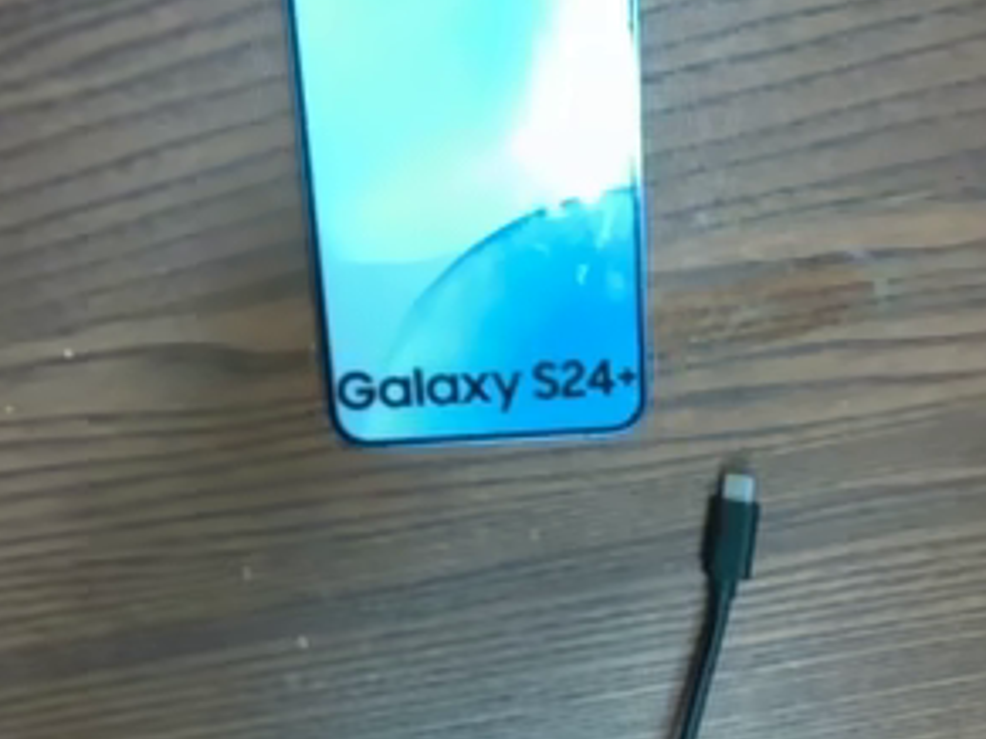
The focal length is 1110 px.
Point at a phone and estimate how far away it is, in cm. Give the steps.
Location: (465, 164)
Endpoints: (306, 181), (641, 162)
Span in pixels = sqrt((641 - 306)^2 + (181 - 162)^2) = 336 px
Physical span ≈ 7.5 cm
Depth = focal length * physical span / span in pixels = 1110 * 7.5 / 336 = 24.8 cm
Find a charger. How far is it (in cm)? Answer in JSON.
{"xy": [696, 676], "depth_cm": 29.7}
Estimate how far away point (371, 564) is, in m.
0.277
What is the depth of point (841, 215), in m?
0.269
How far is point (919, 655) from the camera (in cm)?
30.6
